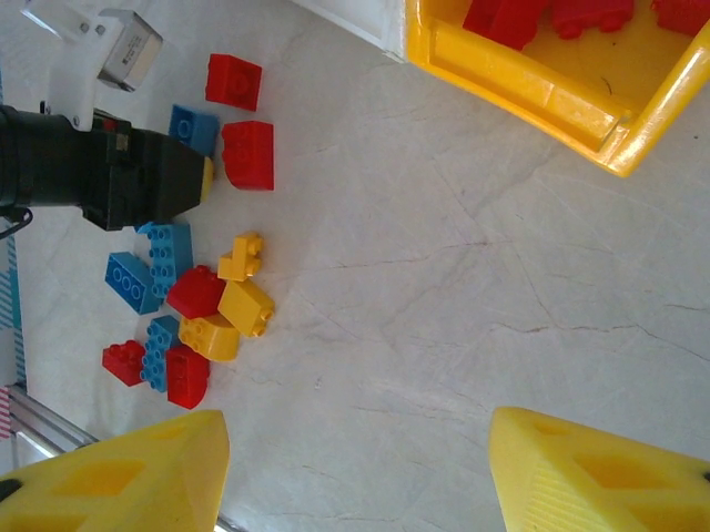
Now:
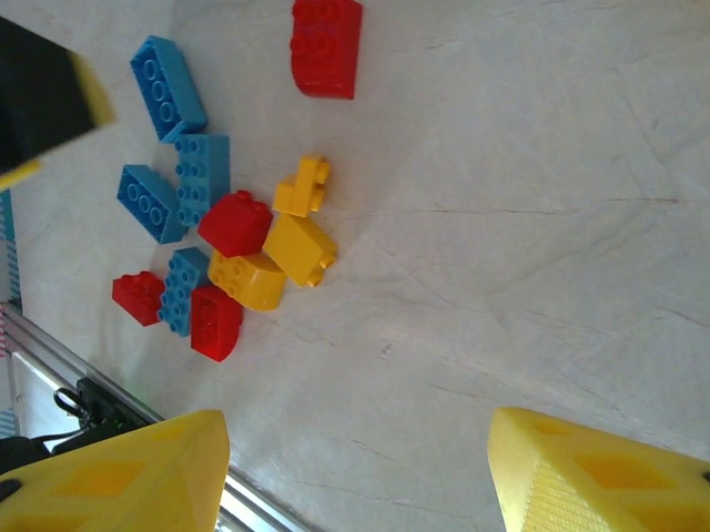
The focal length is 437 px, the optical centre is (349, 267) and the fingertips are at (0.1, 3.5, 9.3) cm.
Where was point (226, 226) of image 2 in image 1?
[189, 294]
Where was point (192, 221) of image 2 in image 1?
[163, 293]
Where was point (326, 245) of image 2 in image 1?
[263, 301]
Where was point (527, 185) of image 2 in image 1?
[394, 242]
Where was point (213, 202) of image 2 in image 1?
[178, 276]
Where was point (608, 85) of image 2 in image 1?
[431, 169]
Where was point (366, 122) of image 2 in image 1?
[284, 206]
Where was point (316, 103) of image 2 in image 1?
[248, 195]
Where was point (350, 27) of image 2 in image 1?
[263, 140]
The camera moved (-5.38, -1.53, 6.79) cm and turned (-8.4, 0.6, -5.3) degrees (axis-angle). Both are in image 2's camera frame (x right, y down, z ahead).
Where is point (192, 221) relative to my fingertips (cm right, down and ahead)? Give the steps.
Match in image 1: (163, 293)
Lens distortion: small
With the camera's turn undone = (163, 293) rotated by (8.4, -0.6, 5.3) degrees = (158, 211)
Disparity in x = 158 - 192 = -34 px
Pixels from centre = 158 - 349 = -191 px
Depth = (focal length * move right - pixels from centre * move ahead) / disparity = (437 * (-5.38) - (-191) * 6.79) / (-34) = (-2351.06 - (-1296.89)) / (-34) = -1054.17 / (-34) = 31.0 cm
Right of the camera = (x - centre x) * depth / focal length = (192 - 349) * 31.0 / 437 = -11.1 cm
Down from the camera = (y - centre y) * depth / focal length = (221 - 267) * 31.0 / 437 = -3.3 cm
Offset = (right, down, depth) - fingertips = (-11.1, -3.3, 31.0) - (0.1, 3.5, 9.3) = (-11.2, -6.8, 21.7) cm
Between the fingers? no
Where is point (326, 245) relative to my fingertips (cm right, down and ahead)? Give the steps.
Match in image 1: (263, 301)
Lens distortion: small
With the camera's turn undone = (263, 301) rotated by (8.4, -0.6, 5.3) degrees = (258, 229)
Disparity in x = 258 - 326 = -68 px
Pixels from centre = 258 - 349 = -91 px
Depth = (focal length * move right - pixels from centre * move ahead) / disparity = (437 * (-5.38) - (-91) * 6.79) / (-68) = (-2351.06 - (-617.89)) / (-68) = -1733.17 / (-68) = 25.5 cm
Right of the camera = (x - centre x) * depth / focal length = (326 - 349) * 25.5 / 437 = -1.3 cm
Down from the camera = (y - centre y) * depth / focal length = (245 - 267) * 25.5 / 437 = -1.3 cm
Offset = (right, down, depth) - fingertips = (-1.3, -1.3, 25.5) - (0.1, 3.5, 9.3) = (-1.4, -4.8, 16.2) cm
Between the fingers? no
